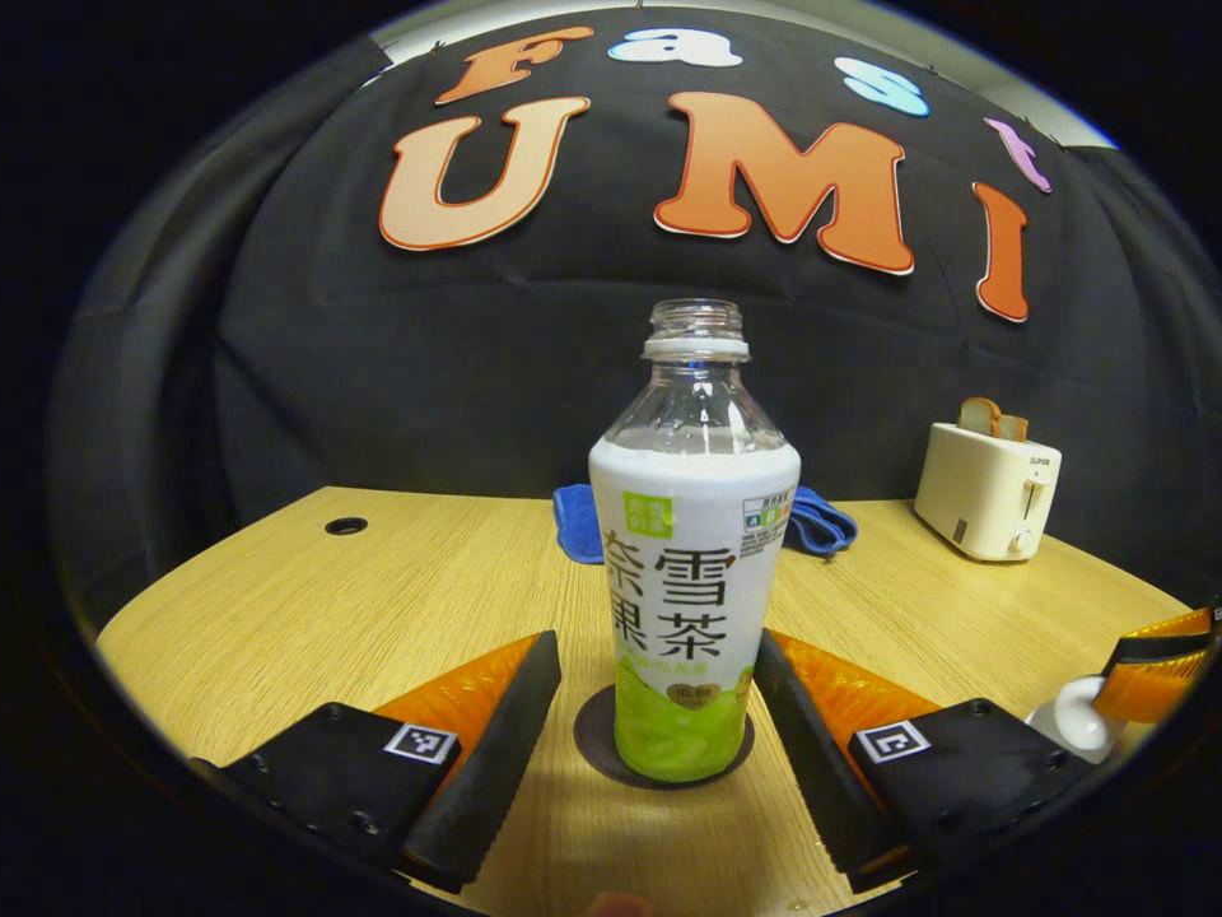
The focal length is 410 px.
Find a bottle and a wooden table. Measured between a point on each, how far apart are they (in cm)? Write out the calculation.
Bottle: at (693, 599), depth ≈ 9.8 cm
Wooden table: at (373, 599), depth ≈ 25.2 cm
Offset across the image ≈ 24.4 cm
Depth offset = 25.2 - 9.8 = 15.4 cm
Distance = sqrt(offset across the image^2 + depth offset^2) = sqrt(24.4^2 + 15.4^2) = 28.9 cm
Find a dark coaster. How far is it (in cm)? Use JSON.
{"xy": [595, 745], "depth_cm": 14.5}
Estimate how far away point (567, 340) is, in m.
0.444
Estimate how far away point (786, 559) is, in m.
0.373
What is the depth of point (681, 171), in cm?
37.4
